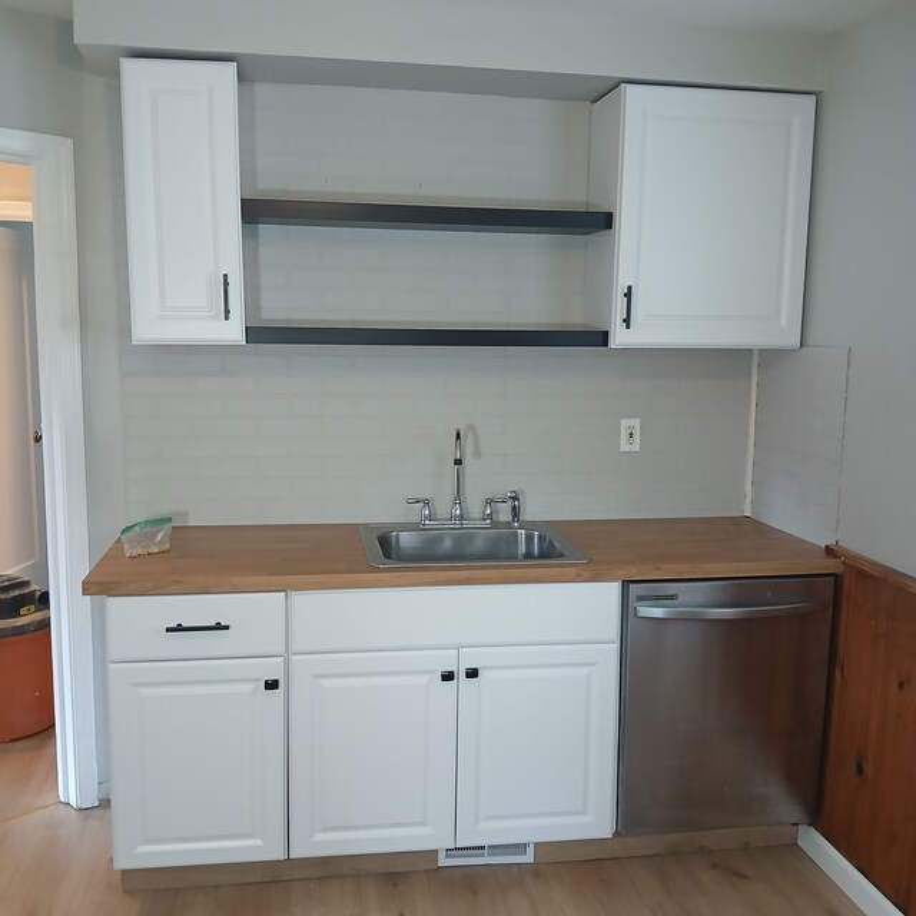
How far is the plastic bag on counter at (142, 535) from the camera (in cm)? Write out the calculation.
Endpoints: (118, 538), (172, 529)
Real span ≈ 15.2 cm
Apparent span = sqrt((172 - 118)^2 + (538 - 529)^2) = 55 px
Focal length ≈ 900 px
Depth = focal length * real span / apparent span = 900 * 15.2 / 55 = 248.7 cm
